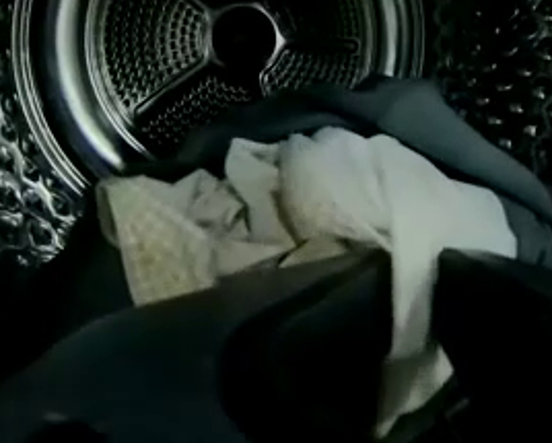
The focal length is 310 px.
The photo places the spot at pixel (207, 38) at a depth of 15.5 inches.
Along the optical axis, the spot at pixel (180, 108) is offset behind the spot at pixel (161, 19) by 2.4 inches.
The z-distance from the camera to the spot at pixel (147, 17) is 14.5 inches.
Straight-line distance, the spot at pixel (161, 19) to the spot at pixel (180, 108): 4.7 inches.
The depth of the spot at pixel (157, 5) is 14.3 inches.
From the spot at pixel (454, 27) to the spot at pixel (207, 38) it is 14.2 inches.
